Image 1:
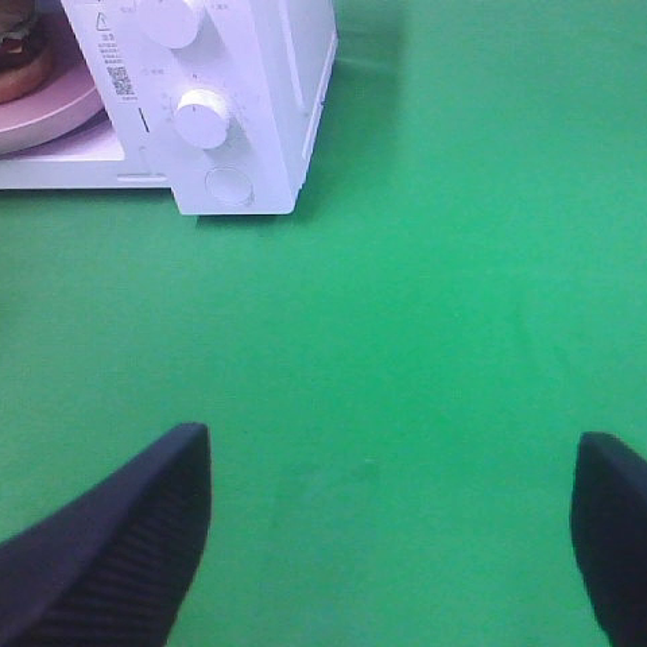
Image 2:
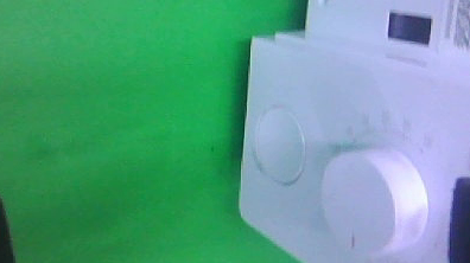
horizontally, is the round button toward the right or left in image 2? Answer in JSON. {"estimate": "right"}
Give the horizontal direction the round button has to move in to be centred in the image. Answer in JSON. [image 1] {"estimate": "right"}
